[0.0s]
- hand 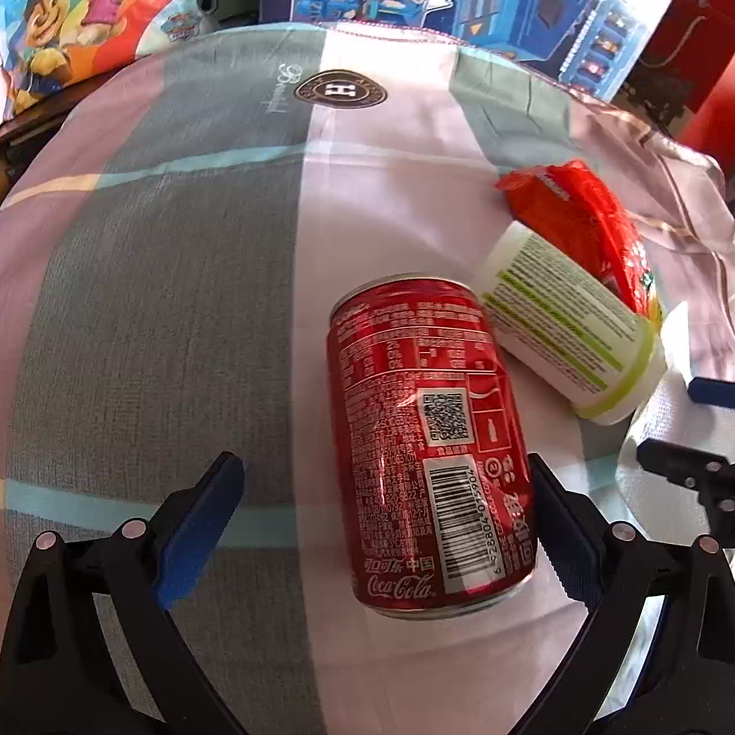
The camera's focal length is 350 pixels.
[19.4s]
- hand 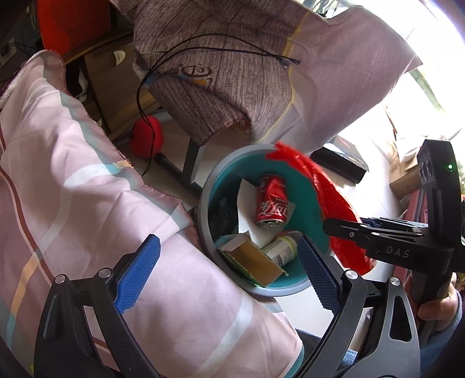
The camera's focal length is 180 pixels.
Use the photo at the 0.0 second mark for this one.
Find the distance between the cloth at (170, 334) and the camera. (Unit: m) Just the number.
0.136
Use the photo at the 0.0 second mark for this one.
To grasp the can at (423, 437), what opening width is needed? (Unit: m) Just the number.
0.055
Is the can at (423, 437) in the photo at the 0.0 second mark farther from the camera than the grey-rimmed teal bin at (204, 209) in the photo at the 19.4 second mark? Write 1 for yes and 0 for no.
0
